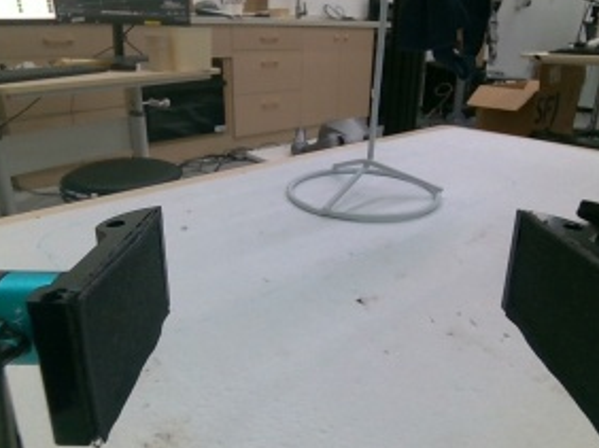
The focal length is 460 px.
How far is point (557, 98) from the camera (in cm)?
224.5
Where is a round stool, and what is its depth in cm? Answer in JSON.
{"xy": [111, 177], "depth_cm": 118.0}
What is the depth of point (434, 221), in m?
0.361
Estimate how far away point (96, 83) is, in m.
1.360
